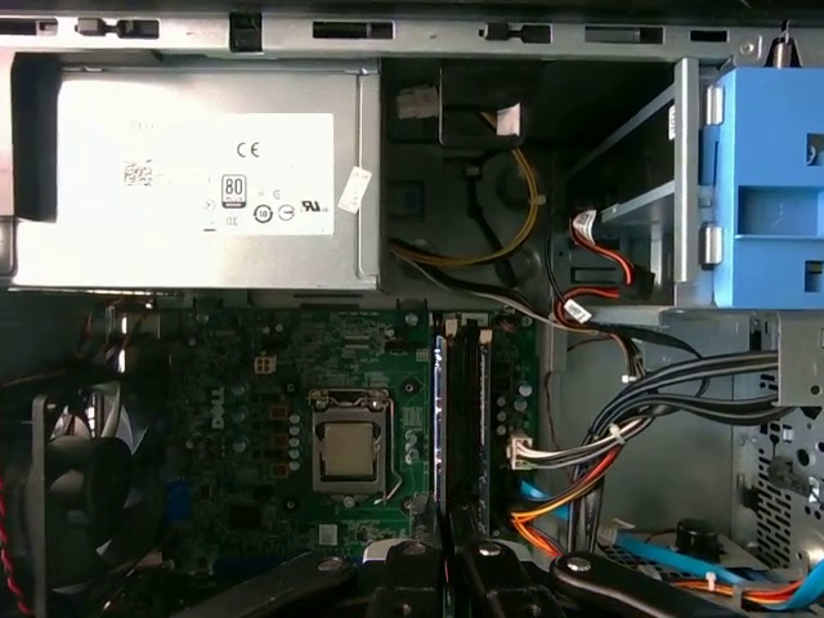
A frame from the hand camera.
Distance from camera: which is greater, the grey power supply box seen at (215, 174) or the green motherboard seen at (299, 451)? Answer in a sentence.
The green motherboard lies farther out.
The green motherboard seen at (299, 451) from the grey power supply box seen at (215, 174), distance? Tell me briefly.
Around 19.5 centimeters.
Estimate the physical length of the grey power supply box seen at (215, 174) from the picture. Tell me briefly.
11.4 centimeters, roughly.
